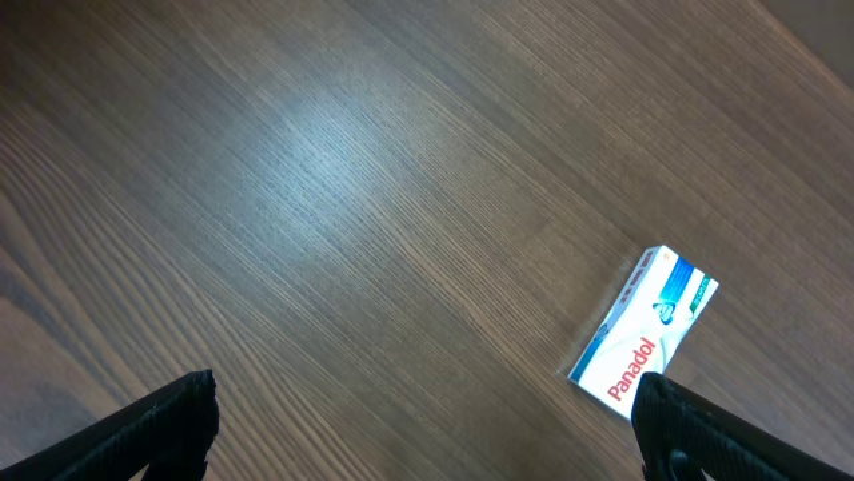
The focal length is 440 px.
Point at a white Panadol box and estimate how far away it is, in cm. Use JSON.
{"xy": [669, 289], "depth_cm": 31.0}
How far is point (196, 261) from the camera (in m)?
0.314
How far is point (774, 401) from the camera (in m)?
0.333
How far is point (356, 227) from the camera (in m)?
0.326
